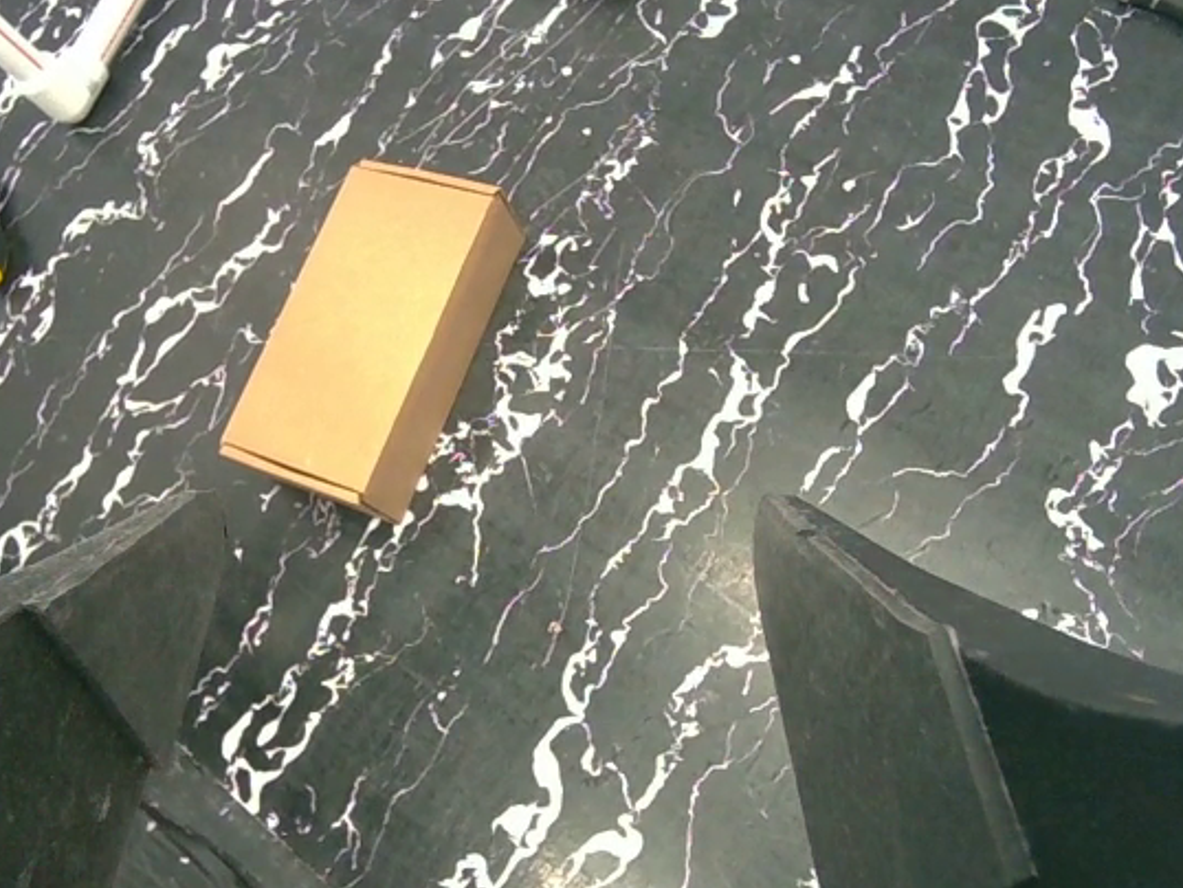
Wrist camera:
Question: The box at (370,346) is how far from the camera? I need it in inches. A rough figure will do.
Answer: 20

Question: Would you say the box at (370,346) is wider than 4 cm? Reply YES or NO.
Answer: YES.

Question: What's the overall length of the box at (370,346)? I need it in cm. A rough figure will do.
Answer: 18

